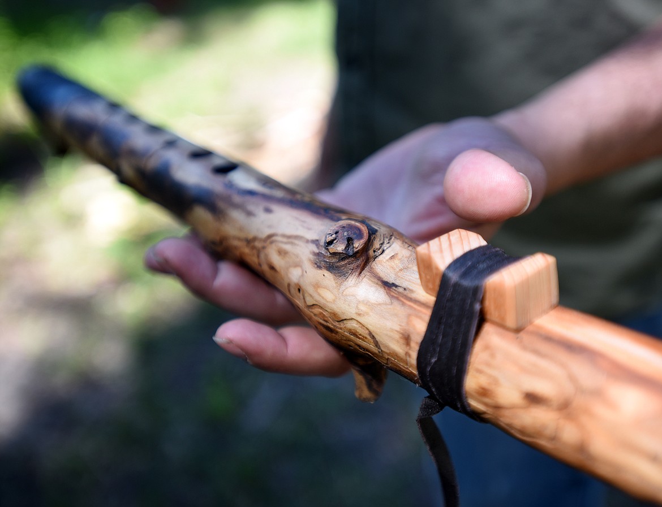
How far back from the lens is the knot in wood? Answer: 30.7 cm
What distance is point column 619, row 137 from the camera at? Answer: 37.1 cm
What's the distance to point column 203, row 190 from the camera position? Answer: 37.4 cm
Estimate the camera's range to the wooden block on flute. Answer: 26.4 cm
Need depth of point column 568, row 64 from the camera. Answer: 42.4 cm
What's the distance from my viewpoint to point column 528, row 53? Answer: 42.3 cm
